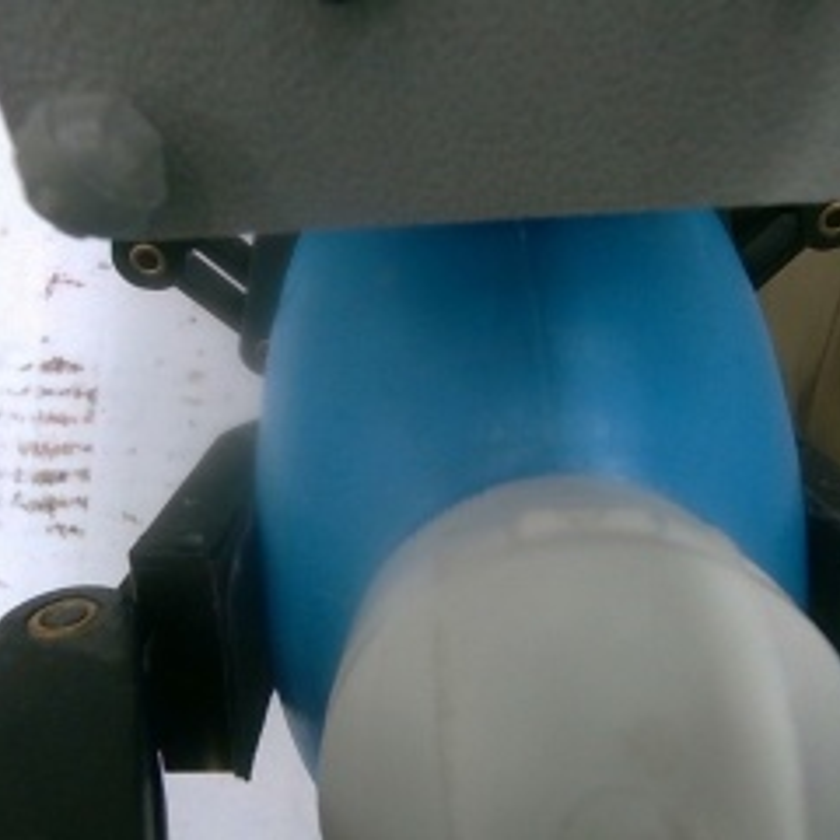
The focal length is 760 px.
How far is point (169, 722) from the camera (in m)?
0.07
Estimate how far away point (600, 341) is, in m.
0.07
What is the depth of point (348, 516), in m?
0.07
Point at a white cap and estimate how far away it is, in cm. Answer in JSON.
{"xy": [593, 691], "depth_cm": 4.9}
